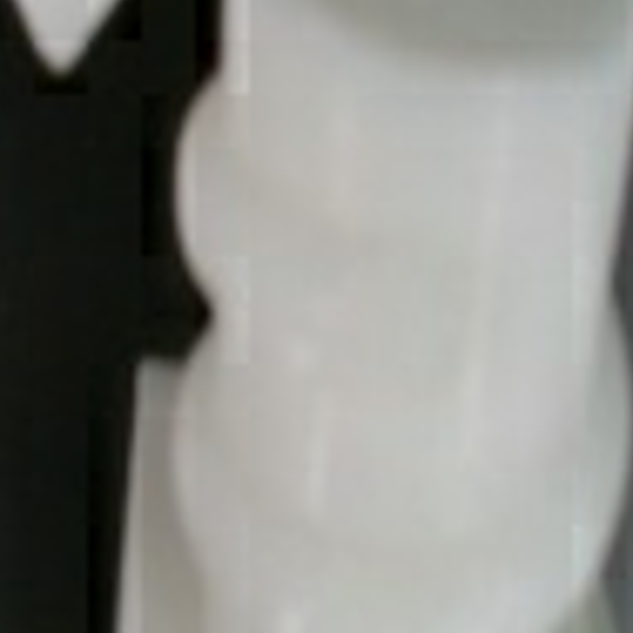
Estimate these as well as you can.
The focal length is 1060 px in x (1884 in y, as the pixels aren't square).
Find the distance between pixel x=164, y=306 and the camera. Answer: 8.9 cm
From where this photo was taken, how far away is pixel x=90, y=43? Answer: 8.3 cm
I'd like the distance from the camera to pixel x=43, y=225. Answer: 8.6 cm
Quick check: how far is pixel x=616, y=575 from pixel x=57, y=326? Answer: 5.3 cm
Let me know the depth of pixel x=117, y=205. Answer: 8.6 cm
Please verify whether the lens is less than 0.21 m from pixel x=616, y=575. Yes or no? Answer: Yes
